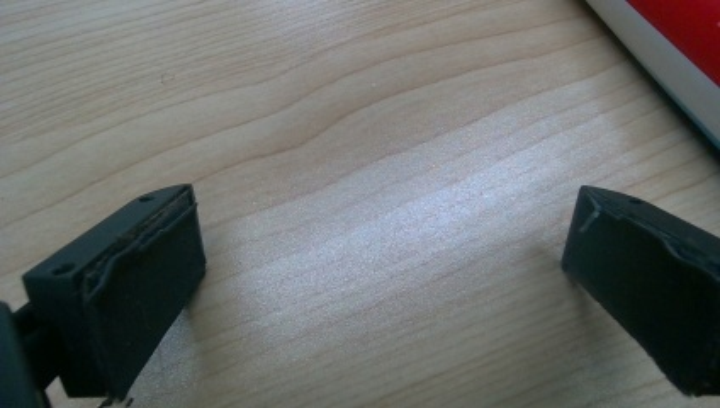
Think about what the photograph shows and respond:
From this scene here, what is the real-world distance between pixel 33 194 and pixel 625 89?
187 mm

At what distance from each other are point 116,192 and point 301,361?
7.1 centimetres

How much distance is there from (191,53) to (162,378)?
0.329ft

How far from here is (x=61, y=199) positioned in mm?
104

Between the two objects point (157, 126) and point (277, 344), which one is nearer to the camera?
point (277, 344)

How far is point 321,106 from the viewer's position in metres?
0.117

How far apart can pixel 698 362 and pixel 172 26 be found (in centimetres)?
16.3

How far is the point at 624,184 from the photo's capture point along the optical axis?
0.359ft

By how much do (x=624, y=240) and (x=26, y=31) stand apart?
0.607 ft

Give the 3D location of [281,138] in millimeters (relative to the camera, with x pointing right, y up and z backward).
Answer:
(-24, 20, -113)

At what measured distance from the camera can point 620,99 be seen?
4.77 inches

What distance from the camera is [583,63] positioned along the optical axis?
12.6 cm

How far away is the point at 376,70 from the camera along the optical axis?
12.3 cm

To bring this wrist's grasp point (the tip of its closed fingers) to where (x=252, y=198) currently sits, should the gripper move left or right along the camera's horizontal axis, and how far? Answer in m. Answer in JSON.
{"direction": "left", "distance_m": 0.041}

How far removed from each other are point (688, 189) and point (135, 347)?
0.484ft

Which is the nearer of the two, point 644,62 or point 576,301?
point 576,301

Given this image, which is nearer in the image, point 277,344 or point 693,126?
point 277,344

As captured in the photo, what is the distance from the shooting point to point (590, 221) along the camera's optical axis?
0.234 ft

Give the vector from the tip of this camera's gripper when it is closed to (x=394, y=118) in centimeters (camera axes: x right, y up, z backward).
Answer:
(0.1, 2.9, -0.5)

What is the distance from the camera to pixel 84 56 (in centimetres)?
12.3

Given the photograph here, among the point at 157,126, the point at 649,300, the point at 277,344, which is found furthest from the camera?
the point at 157,126

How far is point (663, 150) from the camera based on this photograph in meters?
0.114

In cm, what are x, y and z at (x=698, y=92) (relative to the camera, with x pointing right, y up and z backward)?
(9.8, 3.2, -10.6)

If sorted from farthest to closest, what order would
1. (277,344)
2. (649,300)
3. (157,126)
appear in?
(157,126)
(277,344)
(649,300)

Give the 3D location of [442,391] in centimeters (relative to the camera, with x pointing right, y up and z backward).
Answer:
(2.0, -4.5, -8.8)

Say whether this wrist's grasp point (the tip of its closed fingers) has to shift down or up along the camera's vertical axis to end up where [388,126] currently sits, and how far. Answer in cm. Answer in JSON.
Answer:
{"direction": "up", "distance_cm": 2.6}

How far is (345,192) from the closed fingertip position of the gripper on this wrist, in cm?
1.6
